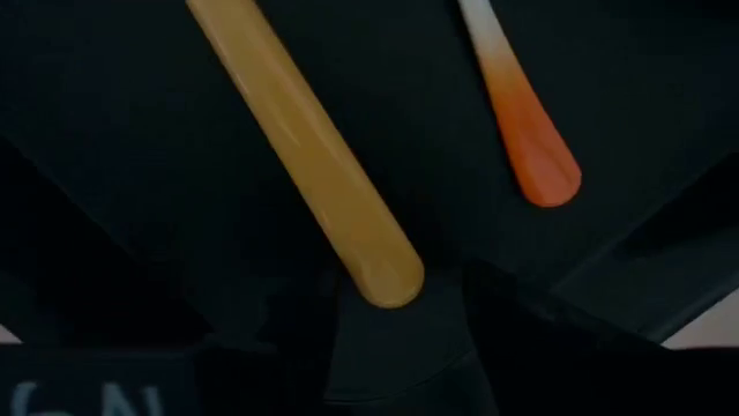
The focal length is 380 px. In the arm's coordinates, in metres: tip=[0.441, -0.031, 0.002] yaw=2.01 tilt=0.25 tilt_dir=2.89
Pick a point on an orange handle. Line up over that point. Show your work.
Orange handle: at (371, 243)
Where the gripper would land: (406, 277)
Error right in the picture ~ -0.012 m
Error up in the picture ~ 0.014 m
Picture right, in the arm's axes = (cos(yaw), sin(yaw)) = (cos(2.01), sin(2.01)) = (-0.425, 0.905)
Picture up, in the arm's axes = (-sin(yaw), cos(yaw)) = (-0.905, -0.425)
Move = error right * picture right + error up * picture up = -0.012 * (-0.425, 0.905) + 0.014 * (-0.905, -0.425) = (-0.008, -0.017) m
Target = tip + move = (0.441, -0.031) + (-0.008, -0.017) = (0.433, -0.048) m
Distance to move = sqrt((-0.008)**2 + (-0.017)**2) = 0.019 m
Lined up to begin with (within 0.02 m)? 0.019 < 0.02, so yes
